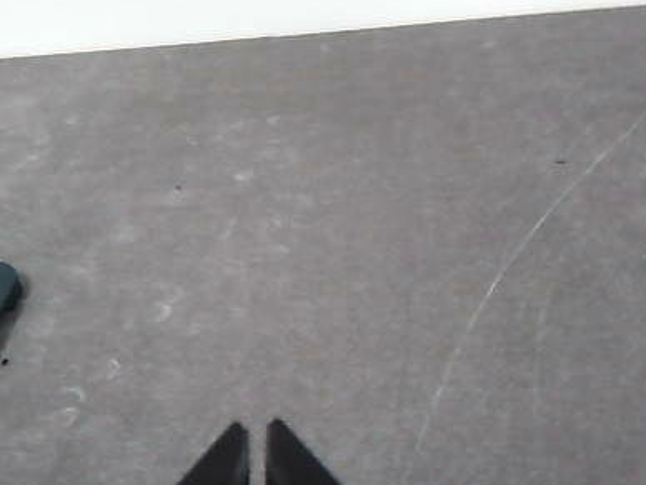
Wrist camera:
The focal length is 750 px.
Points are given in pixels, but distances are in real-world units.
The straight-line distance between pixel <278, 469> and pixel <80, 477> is 18.9 cm.
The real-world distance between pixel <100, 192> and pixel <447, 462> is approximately 27.9 cm.
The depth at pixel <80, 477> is 26.4 cm.
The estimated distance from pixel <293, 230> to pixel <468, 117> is 17.7 cm.
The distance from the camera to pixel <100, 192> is 45.1 cm.
